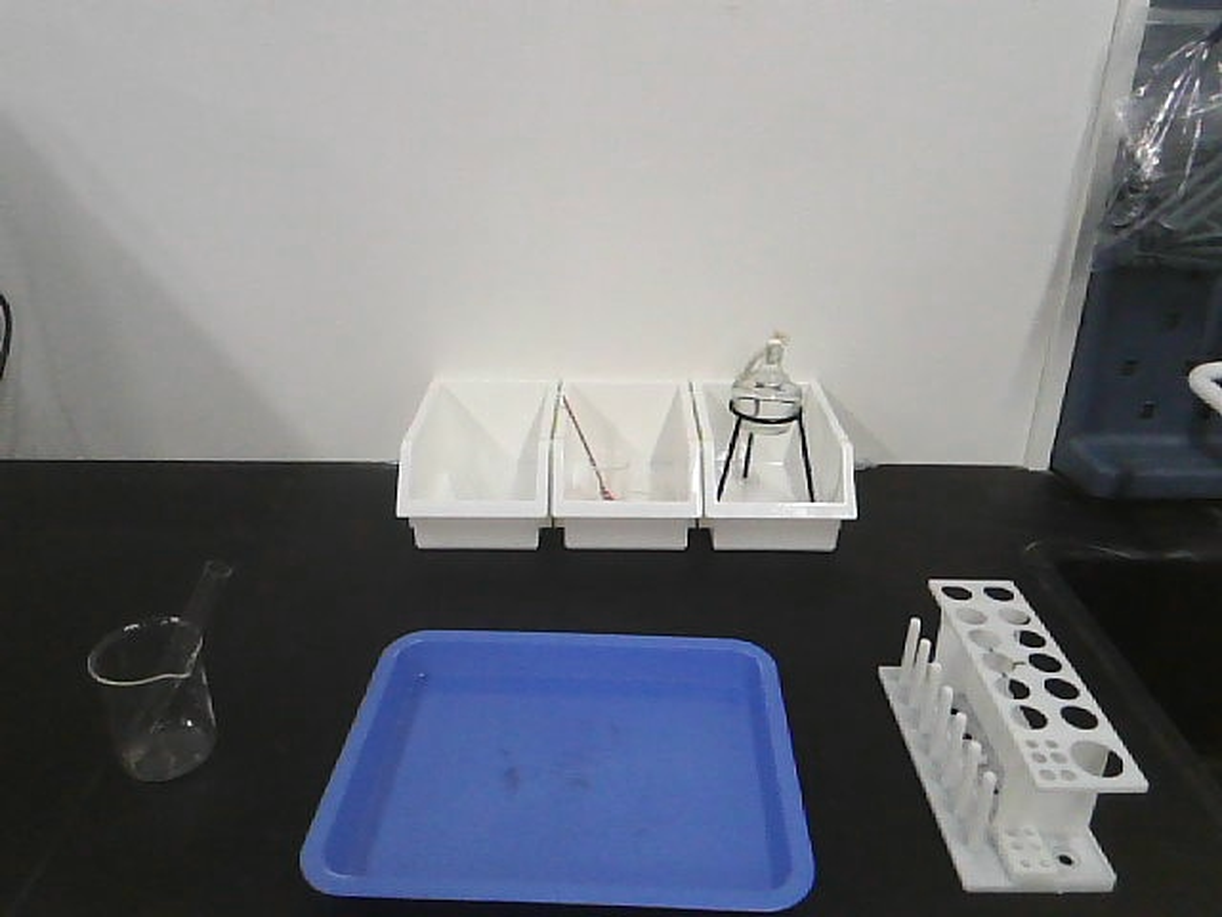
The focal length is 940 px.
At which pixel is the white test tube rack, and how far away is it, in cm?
(1014, 746), 62.0 cm
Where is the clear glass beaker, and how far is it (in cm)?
(165, 715), 72.9 cm
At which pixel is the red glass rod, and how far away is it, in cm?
(590, 453), 114.4 cm
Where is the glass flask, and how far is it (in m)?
(768, 394), 1.018 m
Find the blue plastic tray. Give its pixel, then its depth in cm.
(499, 761), 72.5 cm
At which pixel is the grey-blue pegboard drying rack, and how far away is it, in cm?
(1131, 423), 112.8 cm
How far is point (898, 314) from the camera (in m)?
1.104
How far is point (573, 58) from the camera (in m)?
0.996
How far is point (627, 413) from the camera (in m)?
1.146
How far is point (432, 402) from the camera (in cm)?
112.6
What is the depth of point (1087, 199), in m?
1.034
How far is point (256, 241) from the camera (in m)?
1.087
